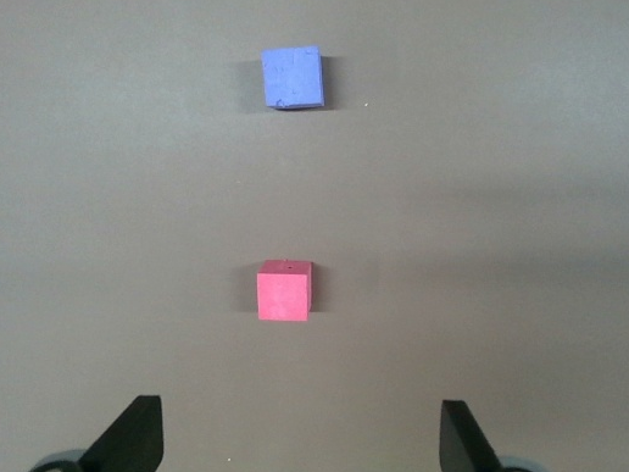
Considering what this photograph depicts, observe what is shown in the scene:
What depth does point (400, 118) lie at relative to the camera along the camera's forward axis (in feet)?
1.863

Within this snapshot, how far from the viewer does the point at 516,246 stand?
589 mm

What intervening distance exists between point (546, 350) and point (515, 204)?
0.673ft

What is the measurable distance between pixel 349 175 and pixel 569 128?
270 mm

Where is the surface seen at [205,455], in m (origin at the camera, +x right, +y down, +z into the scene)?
(-0.160, 0.322, 0.688)

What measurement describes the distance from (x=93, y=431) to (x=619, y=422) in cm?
75.0

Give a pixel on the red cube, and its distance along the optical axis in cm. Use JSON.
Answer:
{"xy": [284, 290], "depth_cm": 56.3}

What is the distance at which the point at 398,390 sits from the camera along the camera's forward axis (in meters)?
0.641

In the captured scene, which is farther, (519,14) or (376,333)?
(376,333)

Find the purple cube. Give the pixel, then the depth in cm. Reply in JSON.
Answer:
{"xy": [291, 78], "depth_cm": 51.3}

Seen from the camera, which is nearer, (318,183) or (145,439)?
(145,439)

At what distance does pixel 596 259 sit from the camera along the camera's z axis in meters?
0.584

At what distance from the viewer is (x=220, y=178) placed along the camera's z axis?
0.600 m

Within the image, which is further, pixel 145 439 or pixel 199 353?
pixel 199 353

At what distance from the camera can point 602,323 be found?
0.601 meters

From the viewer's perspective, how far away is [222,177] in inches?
23.59

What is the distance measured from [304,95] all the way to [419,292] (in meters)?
0.285

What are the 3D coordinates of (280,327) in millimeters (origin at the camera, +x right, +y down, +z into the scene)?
(-45, 123, 636)

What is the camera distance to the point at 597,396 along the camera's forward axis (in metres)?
0.622
